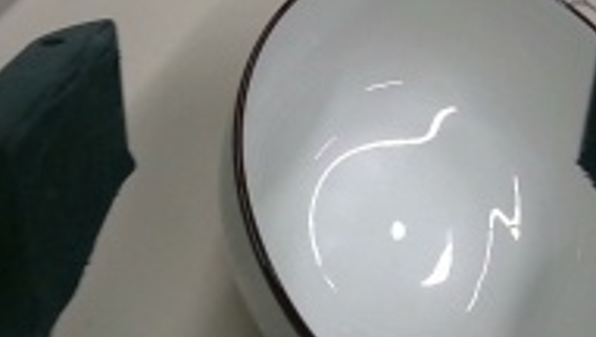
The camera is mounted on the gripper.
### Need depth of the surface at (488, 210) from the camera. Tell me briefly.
In this image, the depth of the surface at (488, 210) is roughly 0.194 m.

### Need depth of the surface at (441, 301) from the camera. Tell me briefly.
In this image, the depth of the surface at (441, 301) is roughly 0.192 m.

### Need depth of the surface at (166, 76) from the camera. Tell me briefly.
In this image, the depth of the surface at (166, 76) is roughly 0.197 m.

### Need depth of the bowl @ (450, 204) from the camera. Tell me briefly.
In this image, the depth of the bowl @ (450, 204) is roughly 0.197 m.

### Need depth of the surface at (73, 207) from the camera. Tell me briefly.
In this image, the depth of the surface at (73, 207) is roughly 0.087 m.

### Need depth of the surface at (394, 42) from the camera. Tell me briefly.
In this image, the depth of the surface at (394, 42) is roughly 0.179 m.

